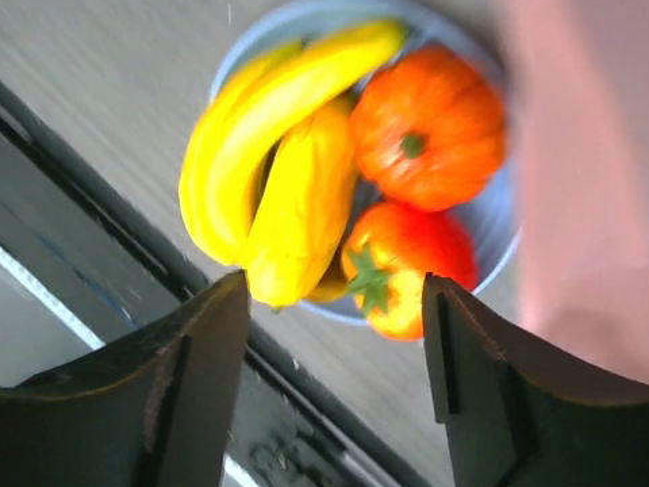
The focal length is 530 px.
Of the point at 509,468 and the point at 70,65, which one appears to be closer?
the point at 509,468

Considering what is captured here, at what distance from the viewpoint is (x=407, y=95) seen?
0.822 ft

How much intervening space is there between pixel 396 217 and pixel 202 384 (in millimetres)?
191

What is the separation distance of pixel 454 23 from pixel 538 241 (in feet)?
0.448

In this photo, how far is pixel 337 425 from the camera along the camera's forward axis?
0.462 metres

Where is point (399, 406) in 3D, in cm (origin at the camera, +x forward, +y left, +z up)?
(41.1, -5.8, -12.5)

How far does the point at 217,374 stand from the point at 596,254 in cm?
26.5

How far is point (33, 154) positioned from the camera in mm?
446

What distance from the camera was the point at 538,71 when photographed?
0.274m

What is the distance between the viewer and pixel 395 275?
27.7 cm

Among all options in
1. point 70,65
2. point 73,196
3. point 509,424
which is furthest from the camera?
point 73,196

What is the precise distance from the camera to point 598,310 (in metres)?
0.319

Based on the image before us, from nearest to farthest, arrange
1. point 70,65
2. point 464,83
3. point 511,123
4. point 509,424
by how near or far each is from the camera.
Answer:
point 509,424
point 464,83
point 511,123
point 70,65

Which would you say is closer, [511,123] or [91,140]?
[511,123]

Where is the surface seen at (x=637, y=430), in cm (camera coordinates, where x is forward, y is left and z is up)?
(4.7, -2.8, -1.7)

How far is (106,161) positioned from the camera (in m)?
0.413

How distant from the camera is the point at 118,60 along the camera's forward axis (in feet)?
1.209

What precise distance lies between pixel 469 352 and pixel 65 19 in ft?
1.263

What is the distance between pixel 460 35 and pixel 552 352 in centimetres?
23.4

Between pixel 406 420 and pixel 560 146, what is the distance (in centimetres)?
23.9

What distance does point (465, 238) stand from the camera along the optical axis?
29.3 cm

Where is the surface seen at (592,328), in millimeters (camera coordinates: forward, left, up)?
(325, -168, -53)
